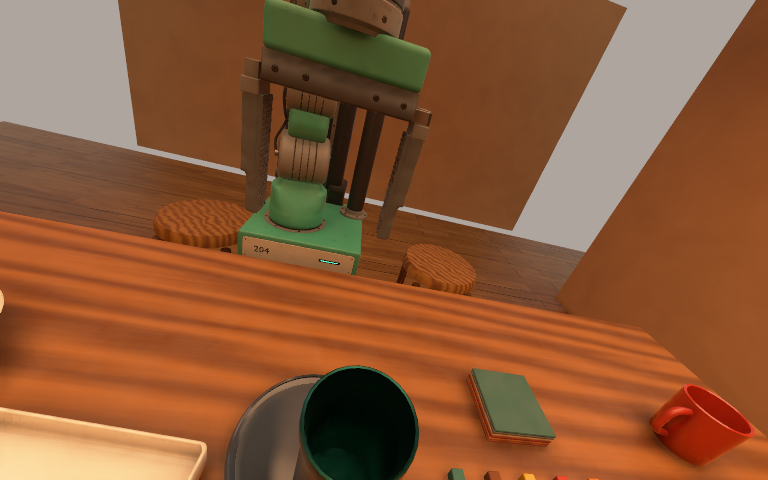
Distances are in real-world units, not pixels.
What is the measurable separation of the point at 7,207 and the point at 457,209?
425.6cm

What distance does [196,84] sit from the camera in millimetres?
3220

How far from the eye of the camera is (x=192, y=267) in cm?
56.2

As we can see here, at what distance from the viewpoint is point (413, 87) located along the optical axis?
7.90 inches

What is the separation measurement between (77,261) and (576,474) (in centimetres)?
87.3

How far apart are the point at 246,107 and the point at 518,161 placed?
421.4 centimetres

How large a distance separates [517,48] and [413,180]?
74.29 inches

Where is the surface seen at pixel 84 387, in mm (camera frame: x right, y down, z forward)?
(-359, 177, 337)

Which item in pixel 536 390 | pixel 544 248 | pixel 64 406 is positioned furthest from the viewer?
pixel 544 248

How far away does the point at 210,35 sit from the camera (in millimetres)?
3017

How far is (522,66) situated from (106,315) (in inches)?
162.74

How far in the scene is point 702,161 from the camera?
183.4 centimetres

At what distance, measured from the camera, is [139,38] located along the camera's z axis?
299.8cm

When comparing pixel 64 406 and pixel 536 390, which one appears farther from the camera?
pixel 536 390

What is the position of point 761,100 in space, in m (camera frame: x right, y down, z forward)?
(2.170, -0.802, 1.619)

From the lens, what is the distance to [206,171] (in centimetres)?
333.0

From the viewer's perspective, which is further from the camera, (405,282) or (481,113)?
(481,113)

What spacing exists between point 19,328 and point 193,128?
3856 mm

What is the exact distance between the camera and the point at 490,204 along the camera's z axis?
410.5 centimetres

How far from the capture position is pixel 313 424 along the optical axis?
0.894 feet

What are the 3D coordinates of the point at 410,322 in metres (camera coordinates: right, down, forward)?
(0.055, 0.171, 0.584)

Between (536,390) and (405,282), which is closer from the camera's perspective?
(536,390)

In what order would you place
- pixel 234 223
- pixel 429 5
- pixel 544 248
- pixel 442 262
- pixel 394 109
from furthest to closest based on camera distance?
1. pixel 544 248
2. pixel 429 5
3. pixel 442 262
4. pixel 234 223
5. pixel 394 109
